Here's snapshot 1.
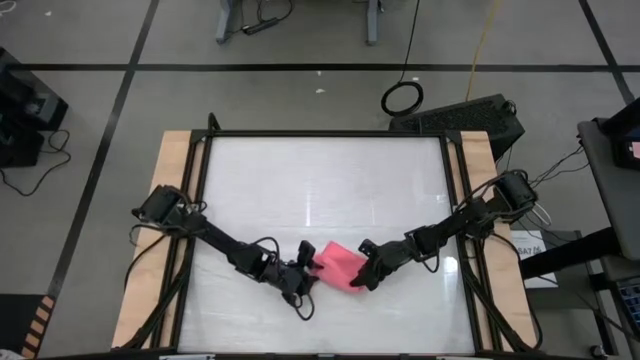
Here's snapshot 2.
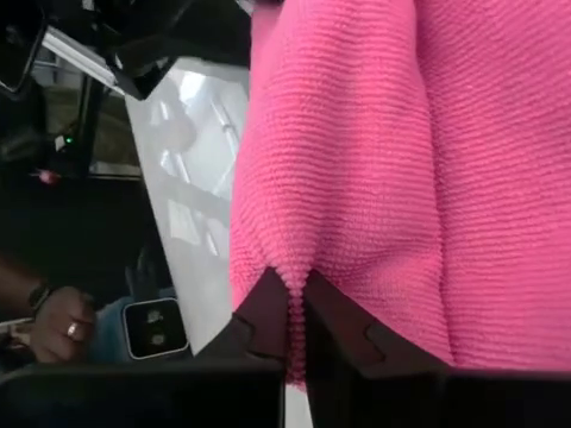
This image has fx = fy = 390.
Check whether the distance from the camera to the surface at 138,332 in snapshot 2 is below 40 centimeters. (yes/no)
Yes
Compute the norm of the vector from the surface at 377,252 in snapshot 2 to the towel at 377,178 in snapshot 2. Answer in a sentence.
Between the surface at 377,252 in snapshot 2 and the towel at 377,178 in snapshot 2, the distance is 2.0 centimeters.
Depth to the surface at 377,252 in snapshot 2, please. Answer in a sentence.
The picture puts the surface at 377,252 in snapshot 2 at a depth of 10.8 centimeters.
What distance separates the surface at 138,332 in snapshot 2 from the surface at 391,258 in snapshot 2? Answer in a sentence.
Taking depth into account, the surface at 138,332 in snapshot 2 and the surface at 391,258 in snapshot 2 are 21.9 centimeters apart.
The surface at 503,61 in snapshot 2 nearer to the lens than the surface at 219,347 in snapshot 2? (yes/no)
No
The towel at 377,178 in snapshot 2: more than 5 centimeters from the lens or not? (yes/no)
Yes
